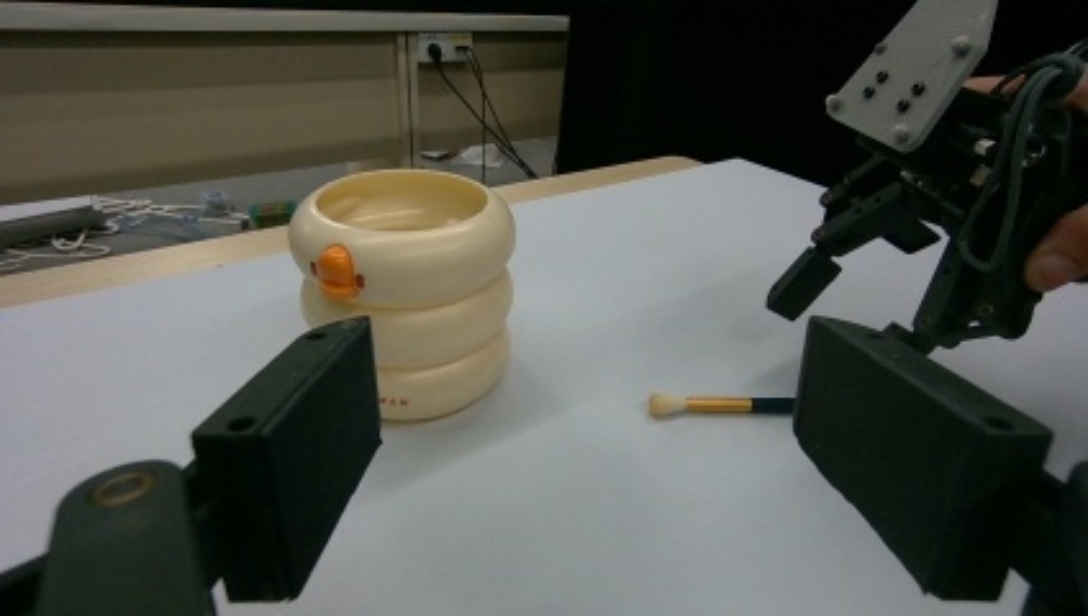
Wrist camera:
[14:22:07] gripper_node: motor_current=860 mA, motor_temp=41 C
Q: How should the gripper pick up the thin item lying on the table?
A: Gently, by its handle
Q: Can the hand, opened 20 cm, get around the cream duck-shaped holder at (404, 296)? Return a boolean.
A: True
Q: If I'm looking through this camera, how far away is the brush at (717, 406), in cm? No need to be exact. Just the number.
A: 29
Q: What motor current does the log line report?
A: 860 mA
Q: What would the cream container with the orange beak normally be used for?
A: Holding small items, such as pens or brushes
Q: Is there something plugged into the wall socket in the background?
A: Yes, a black plug
